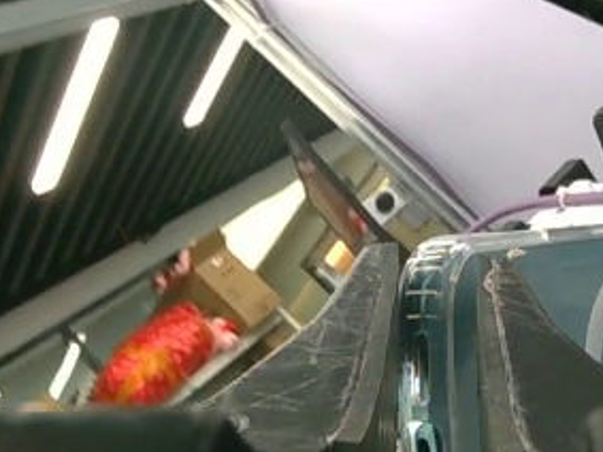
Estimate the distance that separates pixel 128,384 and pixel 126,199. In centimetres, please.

About 93.8 centimetres, straight-line.

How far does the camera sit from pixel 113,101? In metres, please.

Around 3.622 metres.

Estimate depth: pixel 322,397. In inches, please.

Looks like 3.3 inches.

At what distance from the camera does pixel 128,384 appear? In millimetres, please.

That's 3906 millimetres.

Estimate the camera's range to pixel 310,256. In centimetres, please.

The camera is 484.9 centimetres from pixel 310,256.

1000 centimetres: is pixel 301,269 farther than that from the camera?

no

